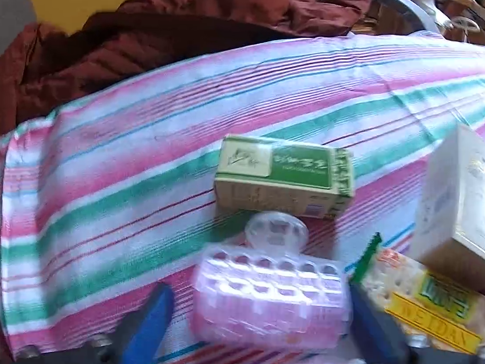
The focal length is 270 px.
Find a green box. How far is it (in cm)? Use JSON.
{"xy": [285, 183], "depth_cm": 13.1}
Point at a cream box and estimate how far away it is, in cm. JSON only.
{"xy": [464, 208], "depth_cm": 11.1}
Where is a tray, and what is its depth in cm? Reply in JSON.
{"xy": [270, 300], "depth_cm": 10.1}
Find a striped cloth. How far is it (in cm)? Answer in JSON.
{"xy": [131, 176], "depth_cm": 16.2}
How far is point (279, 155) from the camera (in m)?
0.138
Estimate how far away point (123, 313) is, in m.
0.125
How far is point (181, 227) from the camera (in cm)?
14.9
